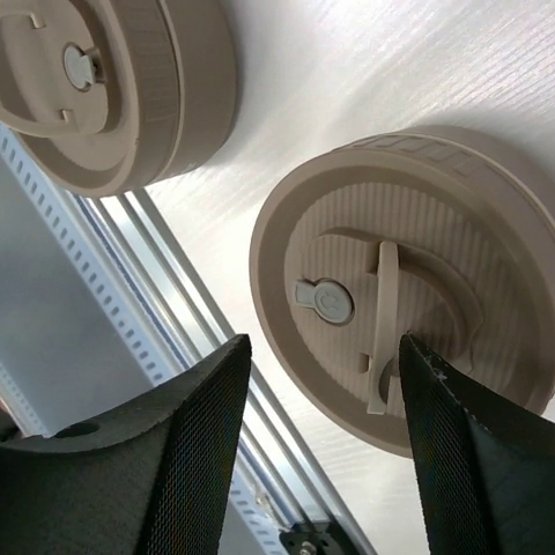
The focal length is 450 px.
From the fingertips, how far forward (along the gripper axis) is the lunch box at (473,208) in mm? Reply in plain English.
=> To be level with the lunch box at (473,208), the gripper must still advance 14 mm.
Do we move right or left to line up with the lunch box at (473,208)? Reply in plain English.
=> With the gripper as reference, the lunch box at (473,208) sits to the right.
